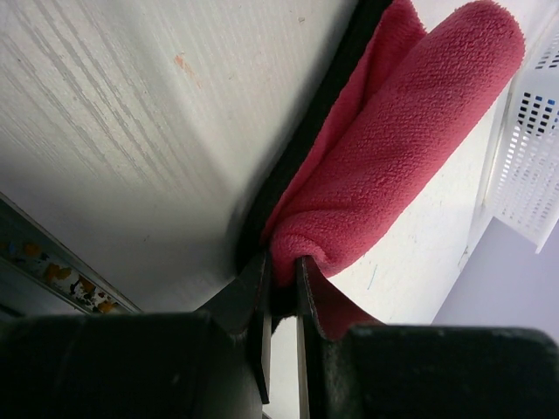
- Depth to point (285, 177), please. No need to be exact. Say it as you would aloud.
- Fourteen centimetres.
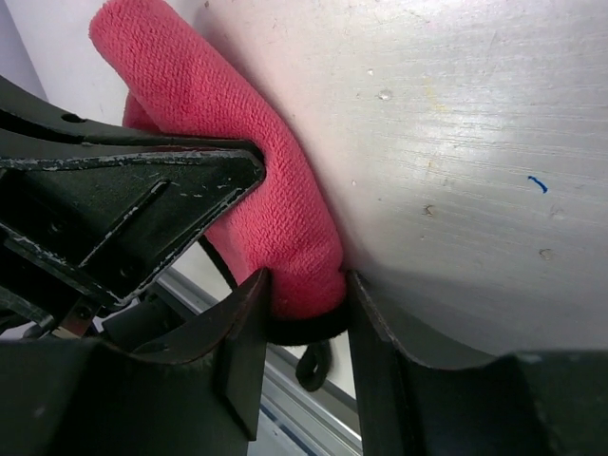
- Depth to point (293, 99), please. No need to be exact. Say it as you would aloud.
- Fourteen centimetres.
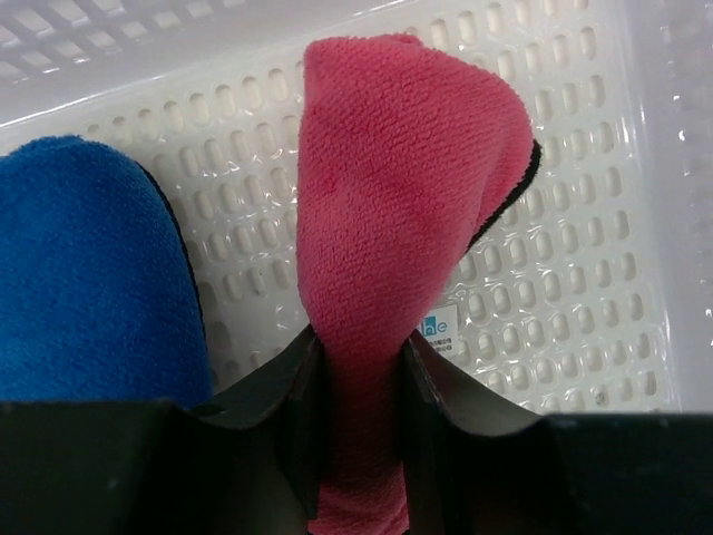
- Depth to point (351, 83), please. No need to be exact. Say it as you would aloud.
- Ten centimetres.
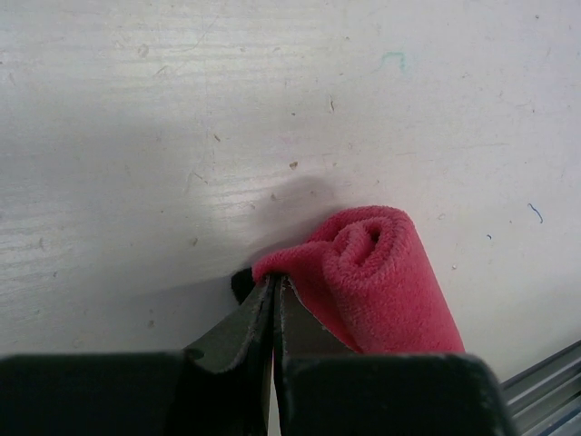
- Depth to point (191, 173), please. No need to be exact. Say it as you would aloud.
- Thirteen centimetres.
